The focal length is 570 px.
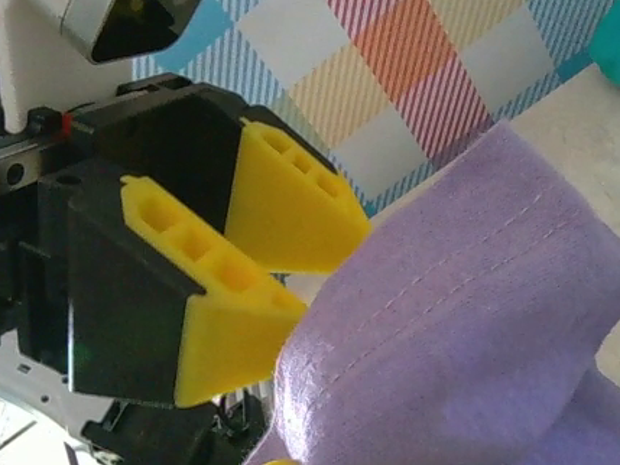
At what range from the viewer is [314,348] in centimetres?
9.3

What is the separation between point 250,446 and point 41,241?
1.341 ft

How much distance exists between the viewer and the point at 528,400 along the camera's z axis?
0.09m

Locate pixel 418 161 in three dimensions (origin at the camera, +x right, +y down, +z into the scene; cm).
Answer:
(13.0, -8.5, 69.6)

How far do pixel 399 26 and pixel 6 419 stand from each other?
33.84 inches

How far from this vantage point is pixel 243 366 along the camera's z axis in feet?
0.45

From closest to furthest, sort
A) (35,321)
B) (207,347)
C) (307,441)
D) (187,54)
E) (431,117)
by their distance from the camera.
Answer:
(307,441) < (207,347) < (35,321) < (187,54) < (431,117)

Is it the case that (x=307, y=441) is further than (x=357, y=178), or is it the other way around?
(x=357, y=178)

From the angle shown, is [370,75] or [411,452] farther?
[370,75]

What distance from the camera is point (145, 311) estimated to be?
12.9 cm

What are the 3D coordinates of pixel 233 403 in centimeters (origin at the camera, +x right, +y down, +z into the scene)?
(-7.5, 16.7, 53.9)

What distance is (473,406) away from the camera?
90 mm

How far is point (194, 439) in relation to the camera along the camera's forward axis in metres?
0.39

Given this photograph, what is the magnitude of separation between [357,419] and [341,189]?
126mm

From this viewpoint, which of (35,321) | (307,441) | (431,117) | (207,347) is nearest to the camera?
(307,441)

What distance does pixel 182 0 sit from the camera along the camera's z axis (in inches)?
6.42

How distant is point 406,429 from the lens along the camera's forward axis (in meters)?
0.08

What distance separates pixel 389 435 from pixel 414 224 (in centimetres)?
3.7

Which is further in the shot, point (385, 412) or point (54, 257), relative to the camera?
point (54, 257)

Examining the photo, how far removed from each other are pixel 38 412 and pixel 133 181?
0.31 m

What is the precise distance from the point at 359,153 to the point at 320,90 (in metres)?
0.09

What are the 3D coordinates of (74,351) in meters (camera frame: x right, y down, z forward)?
(-0.061, 0.031, 0.143)

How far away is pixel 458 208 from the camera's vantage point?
0.10m
